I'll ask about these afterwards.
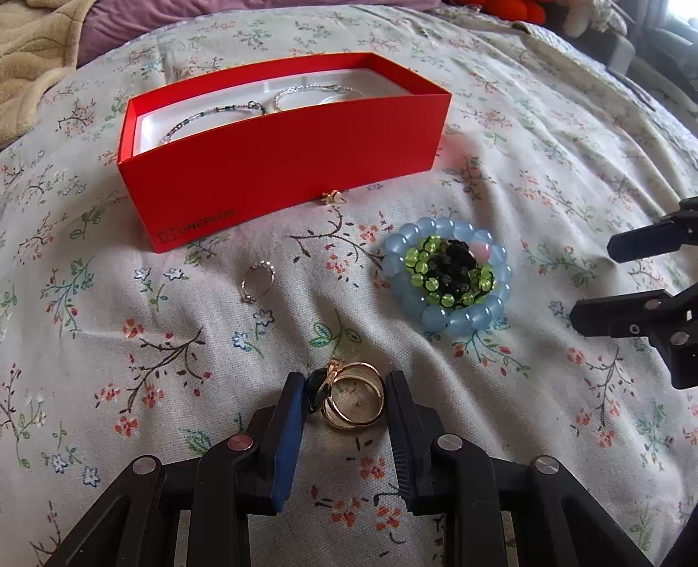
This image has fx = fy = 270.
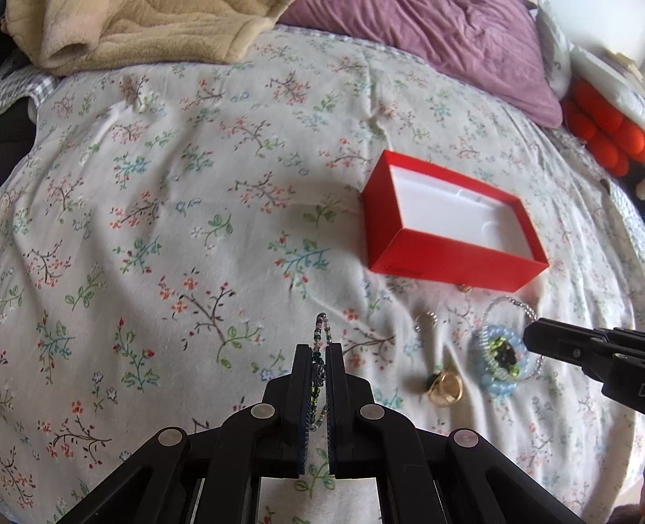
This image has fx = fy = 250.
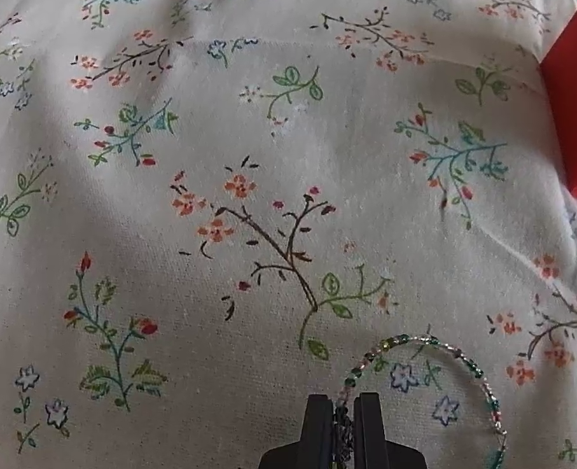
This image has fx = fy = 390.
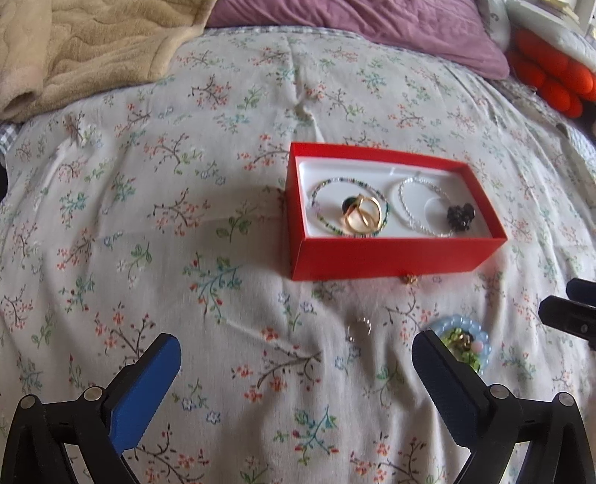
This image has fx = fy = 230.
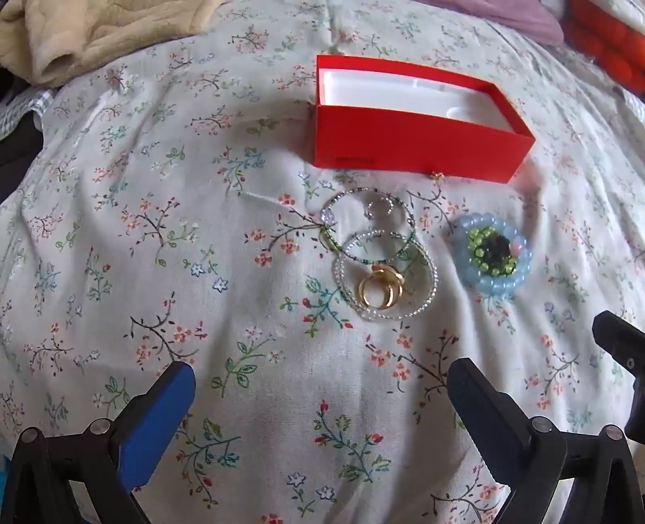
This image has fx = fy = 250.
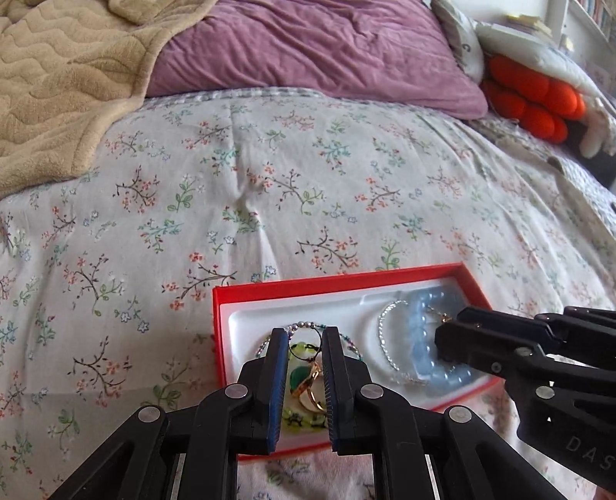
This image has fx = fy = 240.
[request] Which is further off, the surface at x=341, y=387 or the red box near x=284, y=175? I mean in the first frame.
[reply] The red box near x=284, y=175.
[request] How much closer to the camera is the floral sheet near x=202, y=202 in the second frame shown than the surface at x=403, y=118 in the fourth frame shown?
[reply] 9.2 cm.
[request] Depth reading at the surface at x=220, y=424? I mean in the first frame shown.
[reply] Roughly 10.6 cm.
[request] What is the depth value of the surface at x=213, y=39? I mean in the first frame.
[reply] Roughly 27.0 cm.
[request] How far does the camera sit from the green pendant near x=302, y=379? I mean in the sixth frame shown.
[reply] Roughly 12.9 cm.
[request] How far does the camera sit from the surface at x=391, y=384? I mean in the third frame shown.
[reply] Roughly 13.5 cm.
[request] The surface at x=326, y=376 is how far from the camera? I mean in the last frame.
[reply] Roughly 9.1 cm.
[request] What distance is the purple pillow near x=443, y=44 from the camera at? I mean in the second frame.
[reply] Roughly 48.6 cm.
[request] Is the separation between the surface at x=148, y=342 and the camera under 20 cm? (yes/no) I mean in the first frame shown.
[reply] Yes.
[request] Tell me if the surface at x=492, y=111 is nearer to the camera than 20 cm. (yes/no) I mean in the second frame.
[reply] No.
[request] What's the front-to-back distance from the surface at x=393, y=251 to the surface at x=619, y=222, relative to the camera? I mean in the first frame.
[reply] Roughly 3.2 cm.
